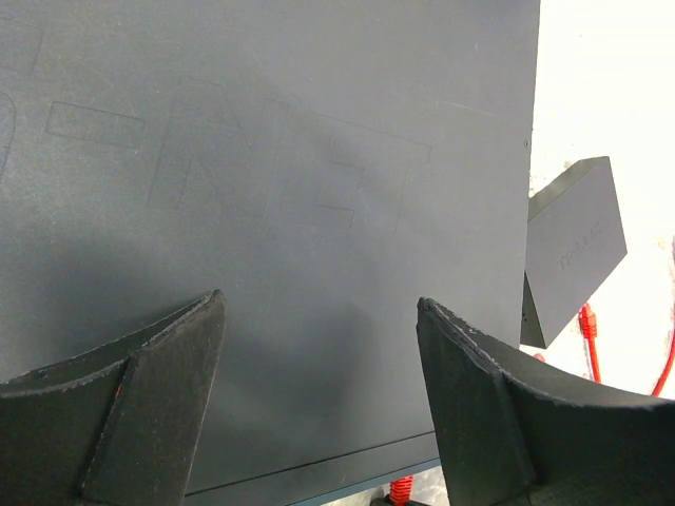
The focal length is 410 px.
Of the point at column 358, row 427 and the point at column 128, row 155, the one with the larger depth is the point at column 358, row 427.
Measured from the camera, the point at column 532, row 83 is 26.0 cm away.
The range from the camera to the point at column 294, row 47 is 16.7 cm.
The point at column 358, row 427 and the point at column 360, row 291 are 6.4 cm apart.
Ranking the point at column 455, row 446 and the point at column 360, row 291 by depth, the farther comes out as the point at column 360, row 291.
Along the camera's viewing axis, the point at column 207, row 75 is 14.8 cm out.
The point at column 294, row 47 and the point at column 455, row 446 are 15.5 cm apart.
